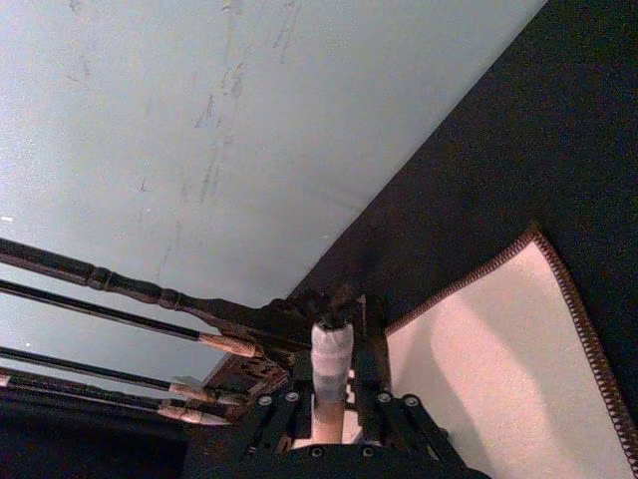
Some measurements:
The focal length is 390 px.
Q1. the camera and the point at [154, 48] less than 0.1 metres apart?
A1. no

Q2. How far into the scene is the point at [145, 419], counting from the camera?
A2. I'd estimate 100 centimetres.

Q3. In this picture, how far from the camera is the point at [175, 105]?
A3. I'd say 33 centimetres.

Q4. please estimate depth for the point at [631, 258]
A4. About 16 centimetres.

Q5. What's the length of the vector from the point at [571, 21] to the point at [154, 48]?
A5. Approximately 28 centimetres.

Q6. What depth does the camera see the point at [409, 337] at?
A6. About 28 centimetres from the camera.

